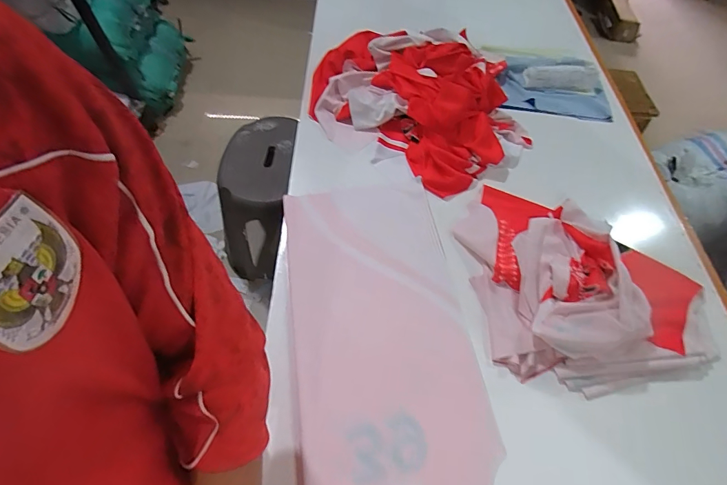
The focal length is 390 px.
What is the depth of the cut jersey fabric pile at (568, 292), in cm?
65.2
